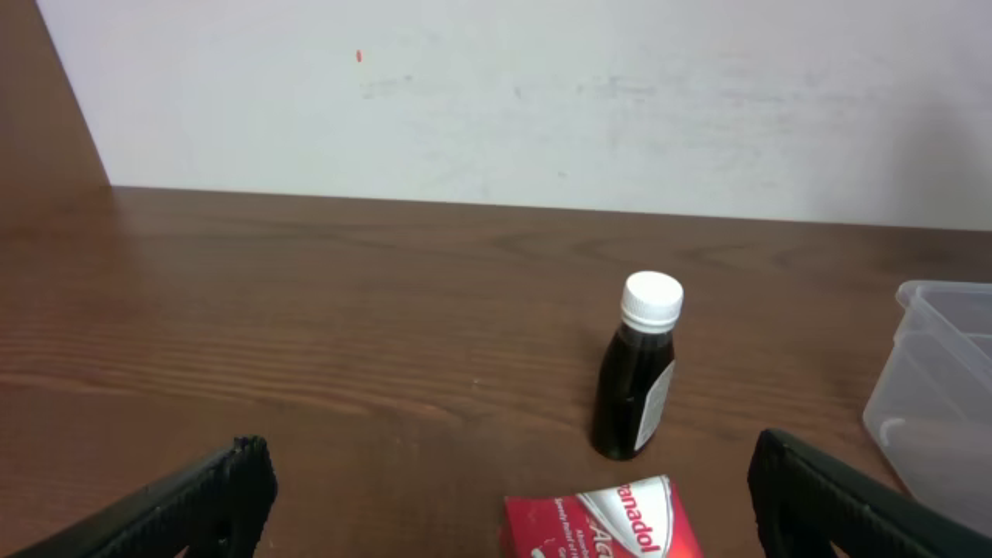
[request] Hey, how wide's the white cap near (653, 292) in m? A rough figure will do. Tell me briefly.
[reply] It measures about 0.03 meters.
[request] Hey, how wide's the bottle near (639, 361) in m? A rough figure will do. Tell me briefly.
[reply] It measures about 0.04 meters.
[request] As seen in the photo, which lies farther from the camera: the red packet near (617, 521) or the bottle near (639, 361)? Tell me briefly.
[reply] That's the bottle.
[request] How far does the camera sit from the white cap near (653, 292) in m? A rough figure will do. Tell me briefly.
[reply] Roughly 0.26 meters.
